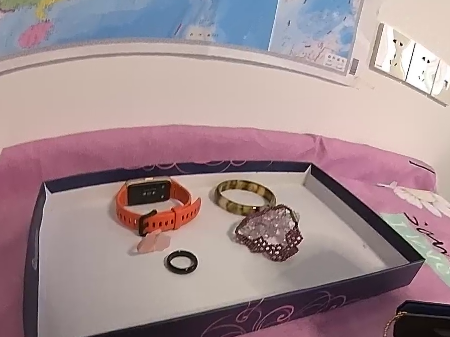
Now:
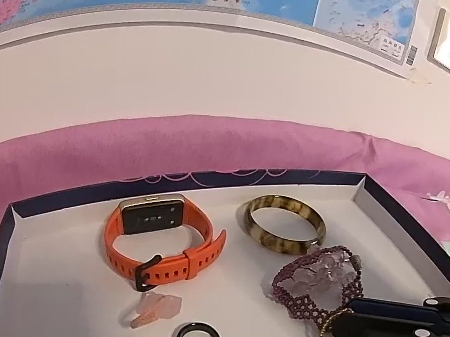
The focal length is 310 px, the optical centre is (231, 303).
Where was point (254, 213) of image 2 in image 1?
[222, 192]
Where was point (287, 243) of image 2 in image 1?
[245, 208]
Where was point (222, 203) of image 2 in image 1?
[198, 186]
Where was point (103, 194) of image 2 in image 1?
[113, 177]
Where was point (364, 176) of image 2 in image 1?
[310, 165]
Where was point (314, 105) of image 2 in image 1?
[272, 113]
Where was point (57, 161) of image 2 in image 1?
[71, 158]
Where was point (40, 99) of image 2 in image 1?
[59, 109]
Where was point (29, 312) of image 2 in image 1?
[60, 250]
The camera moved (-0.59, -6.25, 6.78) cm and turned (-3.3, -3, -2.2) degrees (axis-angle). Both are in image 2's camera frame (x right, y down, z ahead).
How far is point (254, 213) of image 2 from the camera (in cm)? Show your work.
In image 1: (222, 192)
Lens distortion: too large to triangulate
Estimated depth ≈ 22.9 cm
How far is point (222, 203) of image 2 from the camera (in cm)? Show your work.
In image 1: (198, 186)
Lens distortion: too large to triangulate
Estimated depth ≈ 22.2 cm
